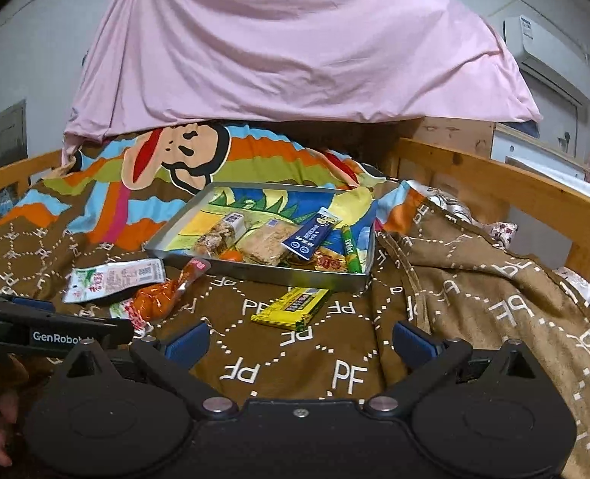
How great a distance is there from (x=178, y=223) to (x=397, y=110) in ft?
1.917

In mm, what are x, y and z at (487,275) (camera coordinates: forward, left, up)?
(212, -175, -31)

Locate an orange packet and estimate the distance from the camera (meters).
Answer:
(162, 296), 0.312 meters

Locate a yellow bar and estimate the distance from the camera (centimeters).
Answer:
(292, 310), 29.3 centimeters

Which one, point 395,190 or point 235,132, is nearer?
point 395,190

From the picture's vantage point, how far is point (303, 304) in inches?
12.03

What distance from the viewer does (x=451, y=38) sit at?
21.49 inches

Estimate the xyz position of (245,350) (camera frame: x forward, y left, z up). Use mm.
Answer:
(246, 47, -102)

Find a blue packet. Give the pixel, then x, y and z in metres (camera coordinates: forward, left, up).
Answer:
(311, 236), at (0.429, -0.025, 0.005)

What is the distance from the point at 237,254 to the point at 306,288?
0.387 ft

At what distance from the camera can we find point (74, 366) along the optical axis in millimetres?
60

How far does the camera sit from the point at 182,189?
595 millimetres

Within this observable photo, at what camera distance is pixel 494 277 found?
0.670 feet

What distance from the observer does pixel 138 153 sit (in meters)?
0.658

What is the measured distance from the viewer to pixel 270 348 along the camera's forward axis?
25.1 cm

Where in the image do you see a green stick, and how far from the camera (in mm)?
(350,249), 405 mm

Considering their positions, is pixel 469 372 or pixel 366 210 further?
pixel 366 210

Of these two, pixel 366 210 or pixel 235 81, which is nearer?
pixel 366 210

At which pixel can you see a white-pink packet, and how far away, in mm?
(113, 279), 343 mm

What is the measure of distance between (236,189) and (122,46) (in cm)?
87.5

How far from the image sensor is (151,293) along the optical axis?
31.1cm

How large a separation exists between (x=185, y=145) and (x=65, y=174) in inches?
17.31

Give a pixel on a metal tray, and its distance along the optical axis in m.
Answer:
(256, 272), 0.376 m
